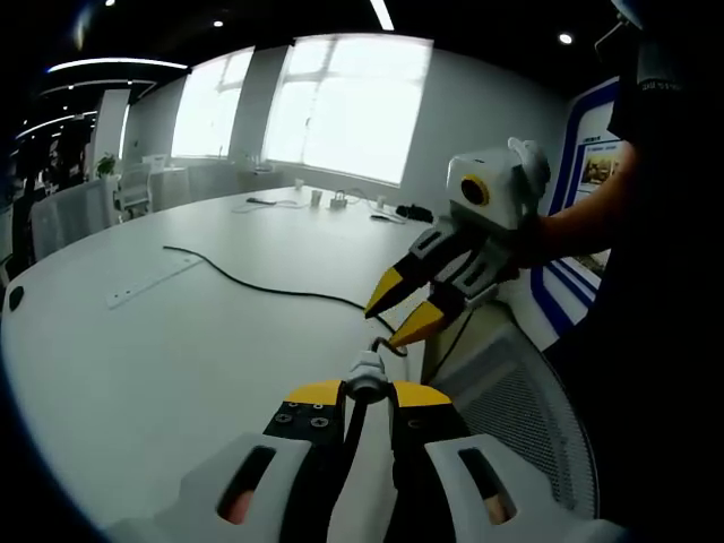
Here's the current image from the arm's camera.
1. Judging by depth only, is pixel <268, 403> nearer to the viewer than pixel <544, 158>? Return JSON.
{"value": false}
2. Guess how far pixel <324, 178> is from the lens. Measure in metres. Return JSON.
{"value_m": 2.502}
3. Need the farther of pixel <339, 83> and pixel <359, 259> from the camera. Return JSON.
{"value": "pixel <339, 83>"}
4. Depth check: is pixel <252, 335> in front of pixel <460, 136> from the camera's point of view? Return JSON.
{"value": true}
